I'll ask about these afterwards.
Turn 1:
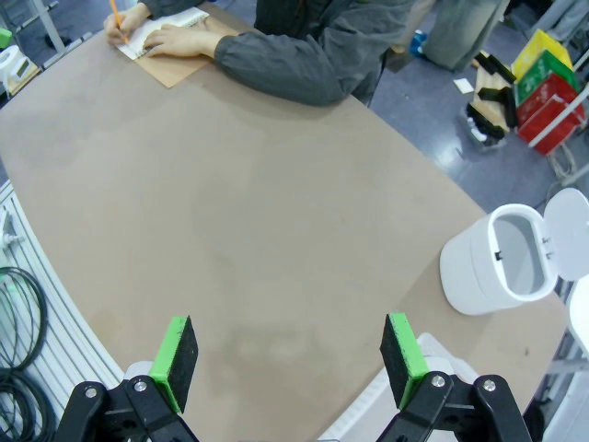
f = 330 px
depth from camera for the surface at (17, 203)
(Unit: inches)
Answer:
24 in
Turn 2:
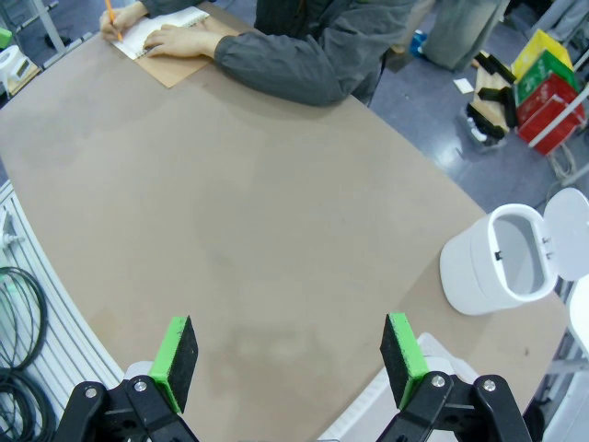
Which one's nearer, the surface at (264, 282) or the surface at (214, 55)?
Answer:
the surface at (264, 282)
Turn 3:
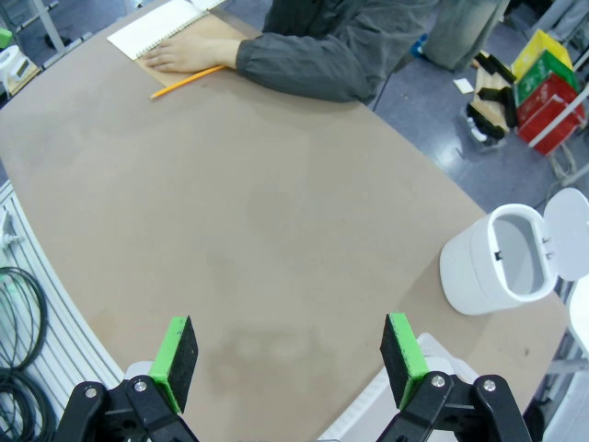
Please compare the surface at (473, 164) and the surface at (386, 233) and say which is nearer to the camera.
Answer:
the surface at (386, 233)
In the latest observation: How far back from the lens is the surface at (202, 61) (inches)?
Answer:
22 in
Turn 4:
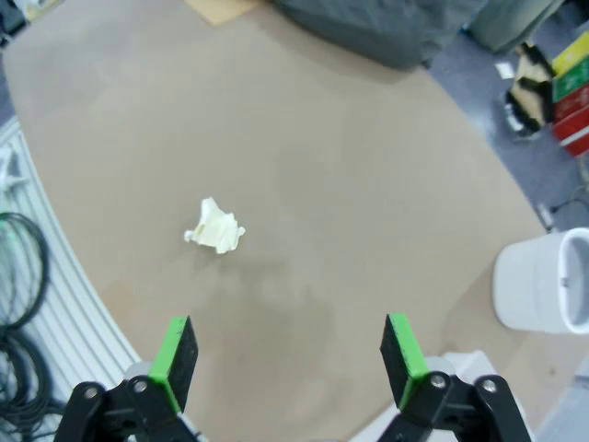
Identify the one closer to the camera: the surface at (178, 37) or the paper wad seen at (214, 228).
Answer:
the paper wad seen at (214, 228)
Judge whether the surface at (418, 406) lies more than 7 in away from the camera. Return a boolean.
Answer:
false
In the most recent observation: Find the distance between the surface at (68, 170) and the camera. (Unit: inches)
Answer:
15 in
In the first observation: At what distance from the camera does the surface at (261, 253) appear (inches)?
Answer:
19 in
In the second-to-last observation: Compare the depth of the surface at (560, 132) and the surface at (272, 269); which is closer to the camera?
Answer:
the surface at (272, 269)
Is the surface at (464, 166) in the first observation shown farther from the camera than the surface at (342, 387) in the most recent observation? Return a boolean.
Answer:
true
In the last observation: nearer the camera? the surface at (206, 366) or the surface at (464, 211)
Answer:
the surface at (206, 366)
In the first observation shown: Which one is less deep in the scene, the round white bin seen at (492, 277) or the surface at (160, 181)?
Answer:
the round white bin seen at (492, 277)
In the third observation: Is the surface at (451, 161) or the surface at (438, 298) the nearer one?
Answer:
the surface at (438, 298)
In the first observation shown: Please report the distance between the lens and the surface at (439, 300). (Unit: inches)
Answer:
19 in
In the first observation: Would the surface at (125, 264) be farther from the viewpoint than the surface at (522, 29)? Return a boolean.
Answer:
false
